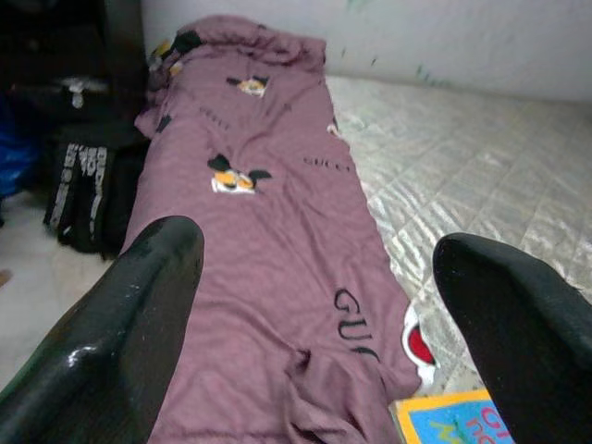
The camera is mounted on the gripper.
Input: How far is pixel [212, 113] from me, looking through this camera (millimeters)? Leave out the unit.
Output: 878
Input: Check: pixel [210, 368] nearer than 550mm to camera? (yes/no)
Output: yes
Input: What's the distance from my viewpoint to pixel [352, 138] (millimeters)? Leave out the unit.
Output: 963
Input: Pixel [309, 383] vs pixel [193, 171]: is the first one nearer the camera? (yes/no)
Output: yes
